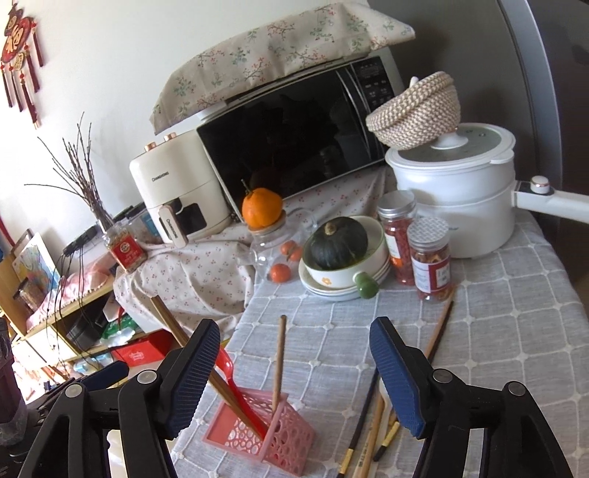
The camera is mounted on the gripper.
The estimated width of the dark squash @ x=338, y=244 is 101 millimeters.
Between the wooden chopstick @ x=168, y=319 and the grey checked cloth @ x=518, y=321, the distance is 430 millimeters.
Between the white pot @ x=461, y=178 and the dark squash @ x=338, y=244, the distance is 216 millimeters.
